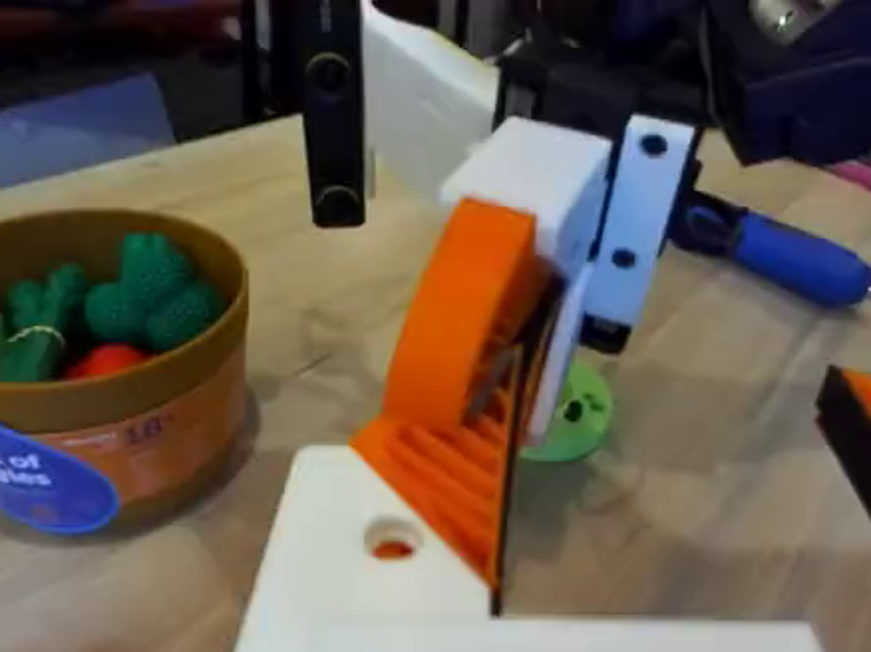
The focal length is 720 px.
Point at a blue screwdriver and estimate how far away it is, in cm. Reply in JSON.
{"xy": [784, 255], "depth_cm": 57.5}
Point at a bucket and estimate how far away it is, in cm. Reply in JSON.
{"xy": [86, 454], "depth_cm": 28.0}
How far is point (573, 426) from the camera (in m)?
0.397
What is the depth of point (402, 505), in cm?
11.2
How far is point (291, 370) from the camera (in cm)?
43.0
